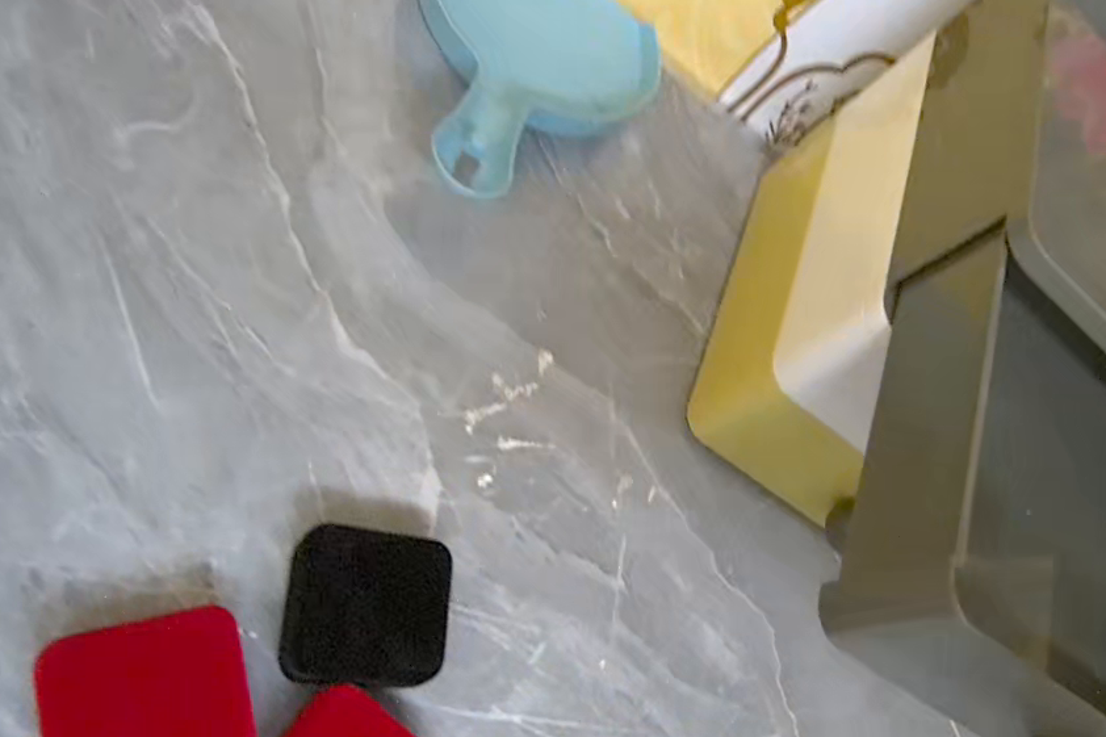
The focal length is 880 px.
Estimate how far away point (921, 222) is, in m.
0.374
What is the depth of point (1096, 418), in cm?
43.1
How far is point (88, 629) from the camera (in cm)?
30.3
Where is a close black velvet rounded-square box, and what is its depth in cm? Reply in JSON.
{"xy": [363, 624], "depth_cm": 33.3}
